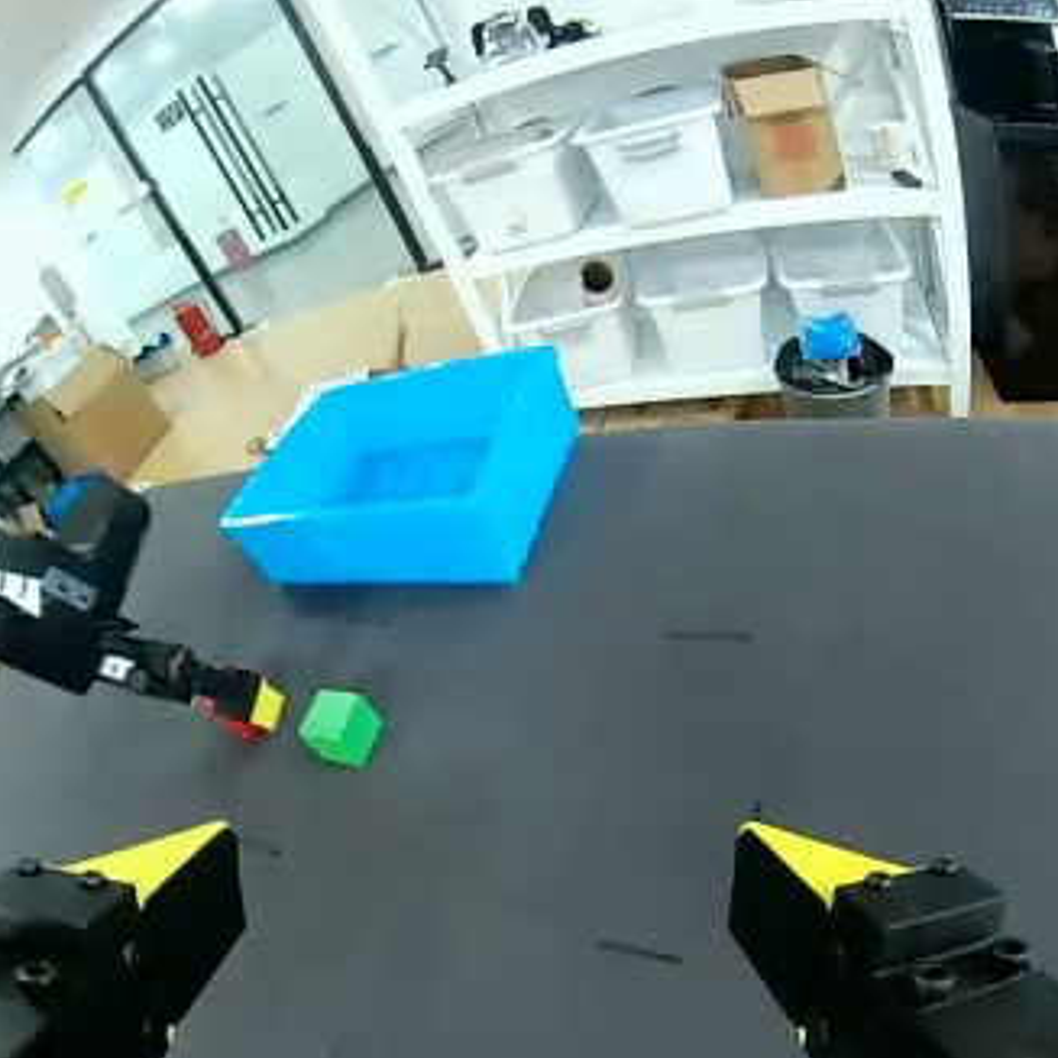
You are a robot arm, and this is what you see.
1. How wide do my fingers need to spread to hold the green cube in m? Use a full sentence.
Side to side, the width of the green cube is about 0.043 m.
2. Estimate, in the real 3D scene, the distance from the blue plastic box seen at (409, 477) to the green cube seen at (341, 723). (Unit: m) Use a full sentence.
The blue plastic box and the green cube sit about 0.250 m from each other.
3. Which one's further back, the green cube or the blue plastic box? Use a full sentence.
Measured from the camera, the farther of the green cube and the blue plastic box is the blue plastic box.
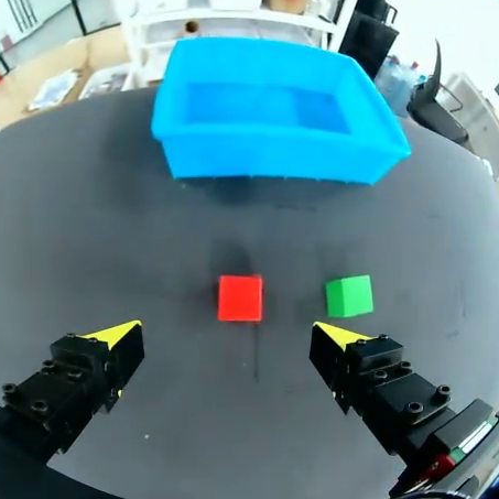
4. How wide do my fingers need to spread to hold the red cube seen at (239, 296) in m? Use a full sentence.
Side to side, the width of the red cube seen at (239, 296) is about 0.031 m.
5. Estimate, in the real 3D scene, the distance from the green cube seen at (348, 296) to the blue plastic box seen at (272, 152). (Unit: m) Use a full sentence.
The green cube seen at (348, 296) and the blue plastic box sit about 0.130 m from each other.
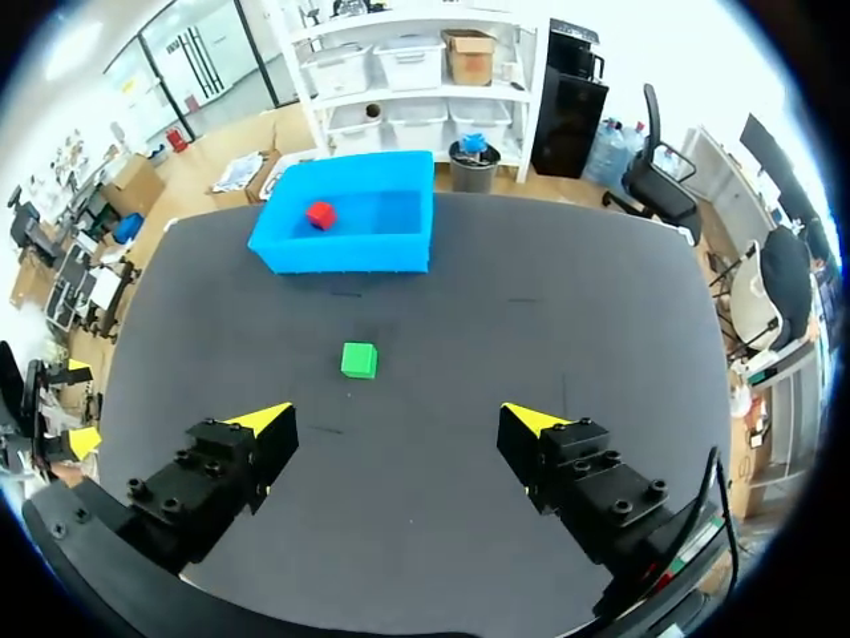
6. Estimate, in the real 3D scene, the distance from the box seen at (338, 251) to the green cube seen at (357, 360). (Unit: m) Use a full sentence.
The box and the green cube sit about 0.126 m from each other.
